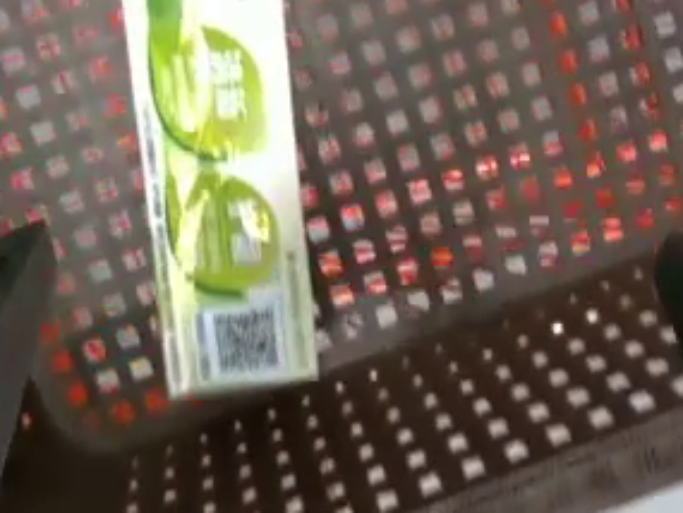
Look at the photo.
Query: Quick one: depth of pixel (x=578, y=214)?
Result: 26.1 cm
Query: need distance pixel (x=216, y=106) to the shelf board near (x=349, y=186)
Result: No shelf board in view
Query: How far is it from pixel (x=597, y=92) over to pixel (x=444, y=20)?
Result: 5.7 cm
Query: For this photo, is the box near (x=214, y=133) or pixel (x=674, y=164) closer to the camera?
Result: The box near (x=214, y=133)
